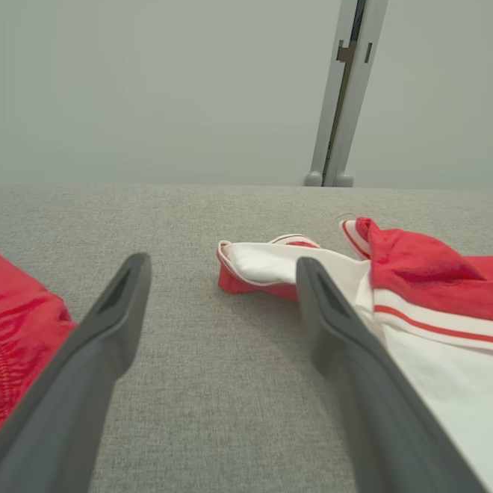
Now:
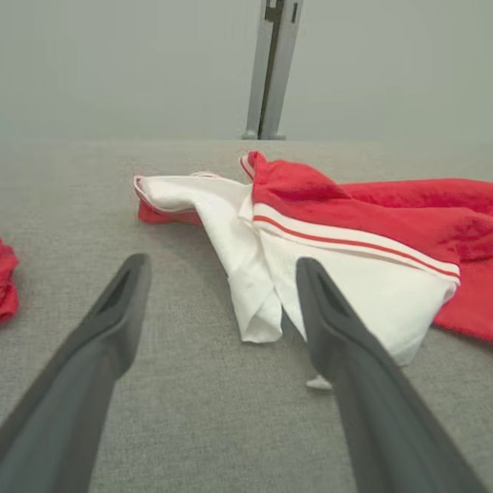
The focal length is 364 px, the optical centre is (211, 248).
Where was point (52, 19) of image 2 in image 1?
[123, 62]
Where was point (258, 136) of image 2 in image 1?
[323, 178]
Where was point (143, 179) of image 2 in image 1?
[229, 244]
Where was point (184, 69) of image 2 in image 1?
[250, 110]
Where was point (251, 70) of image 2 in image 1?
[319, 111]
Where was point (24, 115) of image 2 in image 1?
[89, 154]
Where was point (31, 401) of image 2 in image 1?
on the gripper
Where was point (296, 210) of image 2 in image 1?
[423, 295]
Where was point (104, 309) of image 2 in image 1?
on the gripper
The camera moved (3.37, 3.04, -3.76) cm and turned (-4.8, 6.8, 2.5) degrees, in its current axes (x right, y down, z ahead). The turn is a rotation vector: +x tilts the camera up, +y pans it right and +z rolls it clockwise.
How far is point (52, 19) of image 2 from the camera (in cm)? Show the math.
Same point in image 1: (123, 62)
Lens distortion: too large to triangulate
Depth by eye ≈ 65.0 cm
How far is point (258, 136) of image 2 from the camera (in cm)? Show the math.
Same point in image 1: (323, 178)
Lens distortion: small
Corrected for the turn = (323, 178) rotated by (4.8, -6.8, -2.5) degrees = (275, 144)
Parallax in x = 275 - 258 = 17 px
Pixels from centre = 275 - 211 = 64 px
Depth = (focal length × move right - pixels from centre × move ahead) / parallax = (364 × 3.37 - 64 × (-3.76)) / 17 = (1226.68 - (-240.64)) / 17 = 1467.32 / 17 = 86.3 cm
